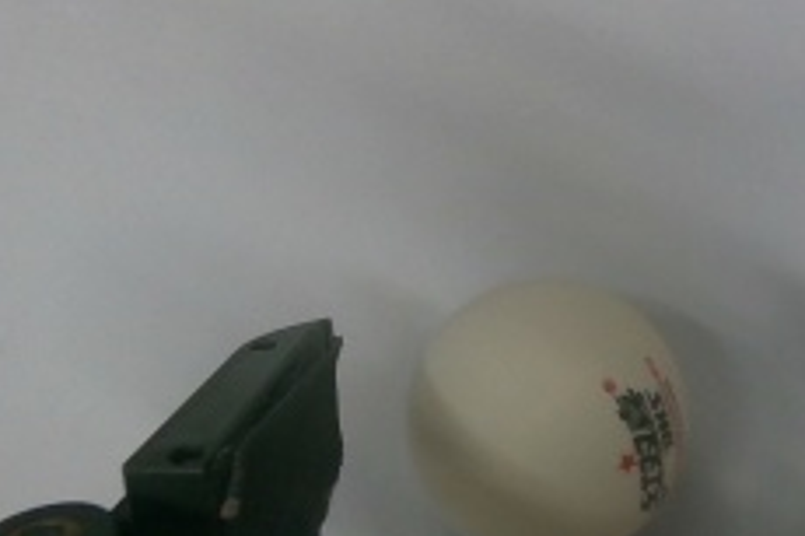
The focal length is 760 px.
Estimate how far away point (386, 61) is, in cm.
14.6
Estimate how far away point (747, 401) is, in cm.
13.1
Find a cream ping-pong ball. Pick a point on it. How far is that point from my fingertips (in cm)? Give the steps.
Where the fingertips would meet: pixel (569, 376), depth ≈ 11.2 cm
Cream ping-pong ball: pixel (551, 394), depth ≈ 9.3 cm
Forward = object depth - fingertip depth = 9.3 - 11.2 = -1.9 cm
Right of the fingertips ≈ -0.4 cm
Down from the fingertips ≈ 0.1 cm
Total distance = √(forward² + right² + down²) = √((-1.9)² + (-0.4)² + 0.1²) = 1.9 cm
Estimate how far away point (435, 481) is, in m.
0.103
